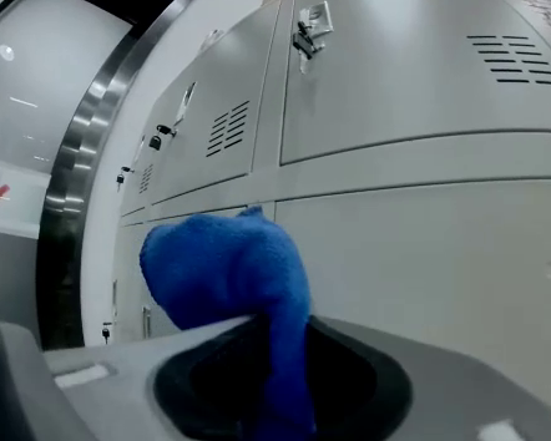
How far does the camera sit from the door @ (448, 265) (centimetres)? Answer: Approximately 7.7 cm
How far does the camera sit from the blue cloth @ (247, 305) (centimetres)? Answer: Approximately 10.1 cm
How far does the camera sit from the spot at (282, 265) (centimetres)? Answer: Approximately 10.4 cm
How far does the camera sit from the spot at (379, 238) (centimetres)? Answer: Approximately 10.2 cm
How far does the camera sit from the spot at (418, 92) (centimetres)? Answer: Approximately 9.8 cm
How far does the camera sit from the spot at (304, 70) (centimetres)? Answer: Approximately 16.0 cm
